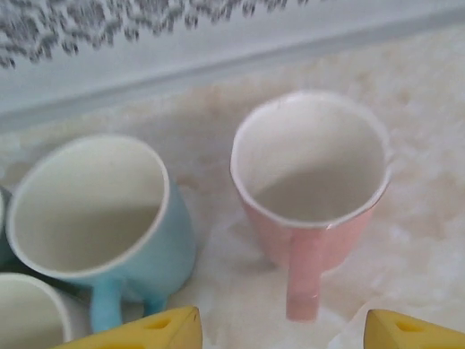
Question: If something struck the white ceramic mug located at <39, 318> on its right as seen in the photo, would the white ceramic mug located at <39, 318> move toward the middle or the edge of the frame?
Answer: the edge

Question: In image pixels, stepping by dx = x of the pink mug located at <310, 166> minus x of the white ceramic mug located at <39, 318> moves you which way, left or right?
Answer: right

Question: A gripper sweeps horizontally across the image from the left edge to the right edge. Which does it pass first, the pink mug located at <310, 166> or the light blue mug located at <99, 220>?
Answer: the light blue mug

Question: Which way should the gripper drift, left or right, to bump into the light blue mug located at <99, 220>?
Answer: left

